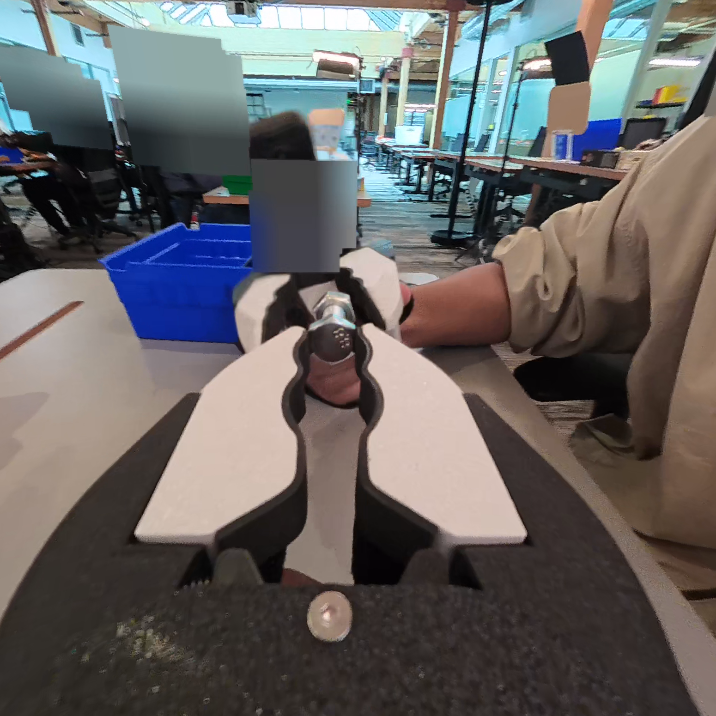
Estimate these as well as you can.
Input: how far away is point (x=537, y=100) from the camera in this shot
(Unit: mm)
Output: I'd say 4373 millimeters.
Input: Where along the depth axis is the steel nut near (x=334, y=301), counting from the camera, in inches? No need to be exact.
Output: Estimated at 6 inches.
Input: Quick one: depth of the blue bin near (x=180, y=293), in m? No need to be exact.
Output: Maybe 0.41 meters.
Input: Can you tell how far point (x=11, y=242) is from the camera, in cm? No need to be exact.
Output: 262 centimeters from the camera.
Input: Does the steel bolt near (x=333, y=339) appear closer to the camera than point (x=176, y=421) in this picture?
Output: no
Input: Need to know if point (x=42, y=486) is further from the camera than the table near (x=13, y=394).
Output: no
